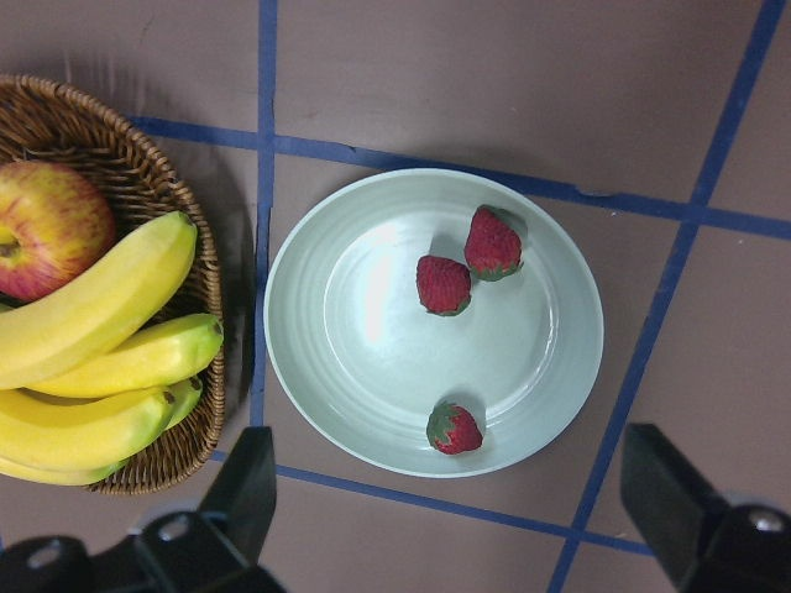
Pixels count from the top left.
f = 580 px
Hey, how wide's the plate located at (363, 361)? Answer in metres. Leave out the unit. 0.194
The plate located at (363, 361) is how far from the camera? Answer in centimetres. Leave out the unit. 36.5
